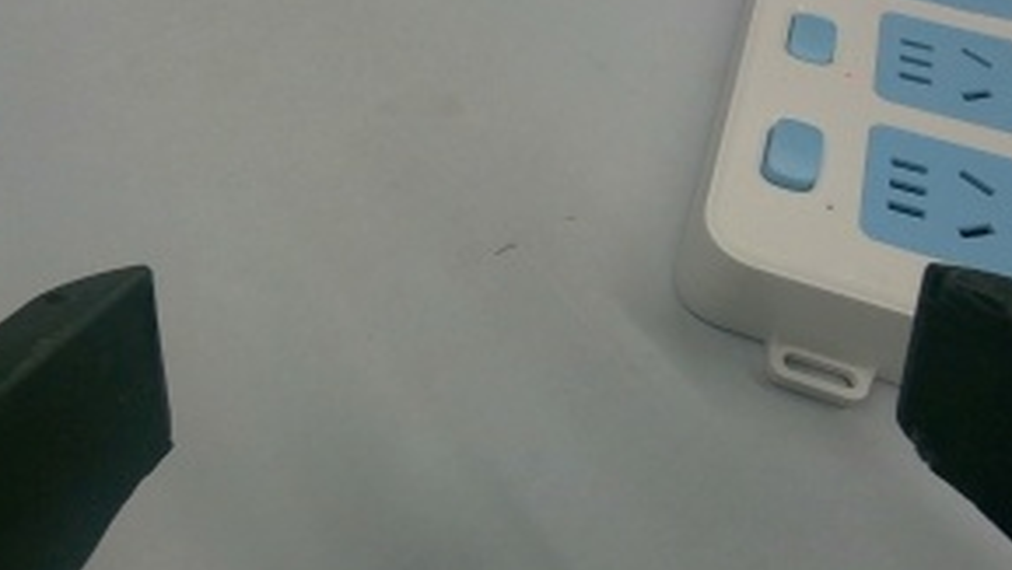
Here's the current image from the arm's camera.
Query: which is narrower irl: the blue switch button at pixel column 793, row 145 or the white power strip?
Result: the blue switch button
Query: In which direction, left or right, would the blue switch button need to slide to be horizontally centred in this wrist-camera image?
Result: left
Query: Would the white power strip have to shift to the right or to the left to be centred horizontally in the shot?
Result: left
